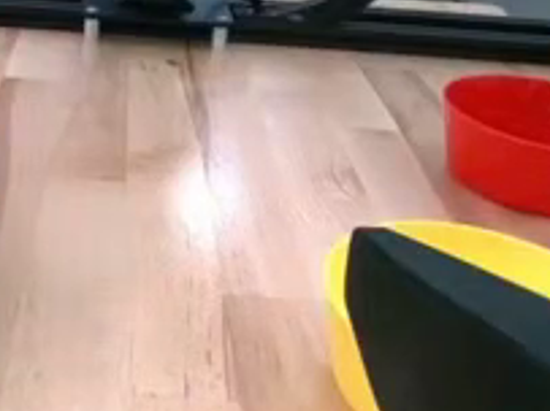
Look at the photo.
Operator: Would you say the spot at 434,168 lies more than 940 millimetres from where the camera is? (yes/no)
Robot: no
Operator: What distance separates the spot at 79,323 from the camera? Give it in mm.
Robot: 379 millimetres
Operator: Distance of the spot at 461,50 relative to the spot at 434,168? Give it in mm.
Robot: 242 millimetres
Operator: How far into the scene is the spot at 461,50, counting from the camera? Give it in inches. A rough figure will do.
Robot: 31 inches
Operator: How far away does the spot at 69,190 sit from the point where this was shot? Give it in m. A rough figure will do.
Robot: 0.48 metres
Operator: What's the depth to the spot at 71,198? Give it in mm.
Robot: 474 millimetres
